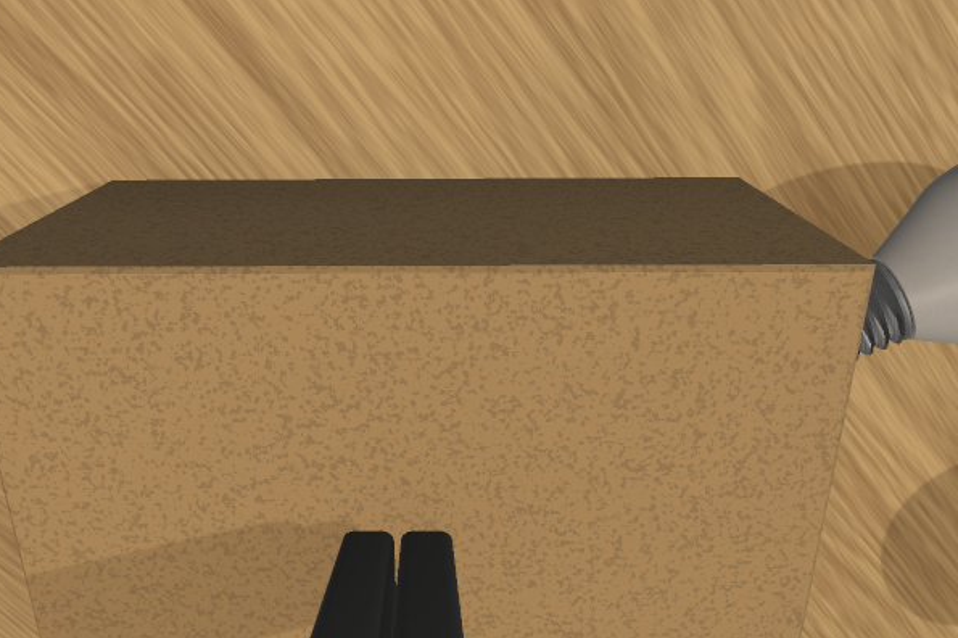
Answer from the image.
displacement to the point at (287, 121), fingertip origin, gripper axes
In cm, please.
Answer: About 2.5 cm left, 5.7 cm up and 7.0 cm forward.
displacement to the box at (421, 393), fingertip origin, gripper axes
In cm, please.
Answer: About 0.3 cm right, 2.6 cm up and 0.8 cm forward.
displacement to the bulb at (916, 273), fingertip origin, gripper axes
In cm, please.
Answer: About 9.0 cm right, 3.4 cm up and 4.5 cm forward.
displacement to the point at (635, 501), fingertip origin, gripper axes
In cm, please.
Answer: About 3.5 cm right, 0.9 cm up and 0.8 cm forward.
